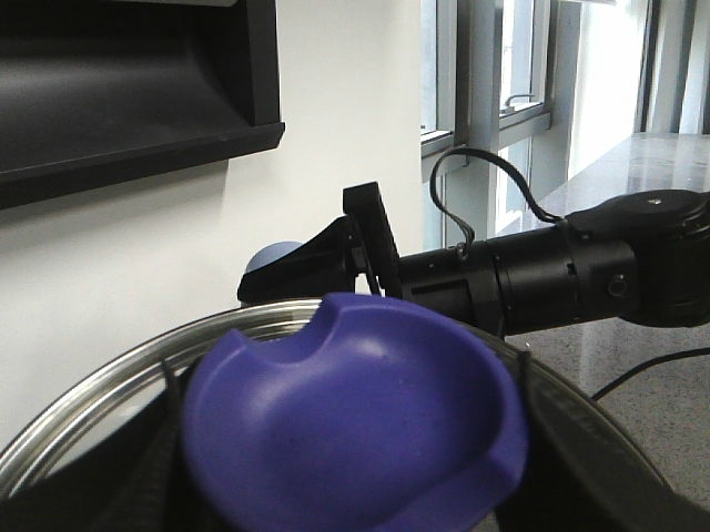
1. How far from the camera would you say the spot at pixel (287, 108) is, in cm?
Approx. 60.8 cm
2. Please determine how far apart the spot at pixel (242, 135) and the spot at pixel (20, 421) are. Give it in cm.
Approx. 27.9 cm
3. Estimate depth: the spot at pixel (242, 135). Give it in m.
Approx. 0.461 m
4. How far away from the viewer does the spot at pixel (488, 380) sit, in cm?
Approx. 8.9 cm
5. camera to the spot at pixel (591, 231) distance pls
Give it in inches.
Approx. 11.4 in
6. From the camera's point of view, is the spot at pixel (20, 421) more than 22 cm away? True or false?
True
